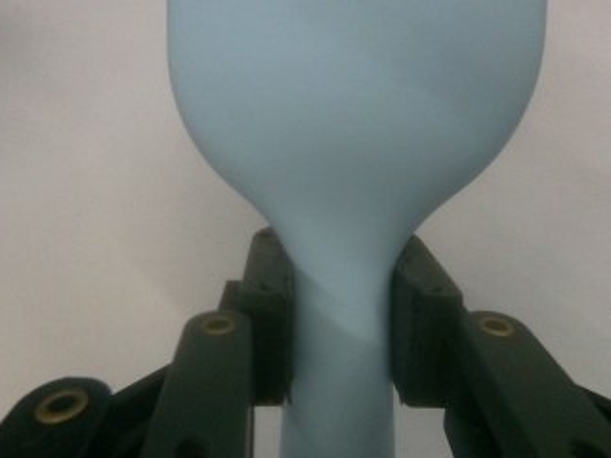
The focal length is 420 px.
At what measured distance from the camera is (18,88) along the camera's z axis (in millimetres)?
255

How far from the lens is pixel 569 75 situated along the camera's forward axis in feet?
0.708

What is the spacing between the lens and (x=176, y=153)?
0.220 metres

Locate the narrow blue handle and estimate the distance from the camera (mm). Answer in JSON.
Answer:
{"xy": [338, 294], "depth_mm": 82}

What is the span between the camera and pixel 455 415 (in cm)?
7.1

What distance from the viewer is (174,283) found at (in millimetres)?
188

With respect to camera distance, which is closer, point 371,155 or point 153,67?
point 371,155

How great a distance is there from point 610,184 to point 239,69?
0.617 ft

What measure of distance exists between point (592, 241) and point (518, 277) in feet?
0.119

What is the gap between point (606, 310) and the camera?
0.165m

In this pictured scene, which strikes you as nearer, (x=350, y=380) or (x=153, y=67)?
(x=350, y=380)

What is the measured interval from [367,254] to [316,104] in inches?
1.18

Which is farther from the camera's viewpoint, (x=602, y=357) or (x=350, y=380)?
(x=602, y=357)

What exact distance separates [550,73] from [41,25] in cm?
32.2

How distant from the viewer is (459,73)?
0.071m

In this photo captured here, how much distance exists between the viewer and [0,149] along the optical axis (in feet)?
0.767

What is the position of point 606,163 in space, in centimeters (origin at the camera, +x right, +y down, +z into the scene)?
(13.7, -3.0, 19.2)

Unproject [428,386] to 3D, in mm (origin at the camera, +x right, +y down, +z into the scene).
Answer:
(22, 29, 76)
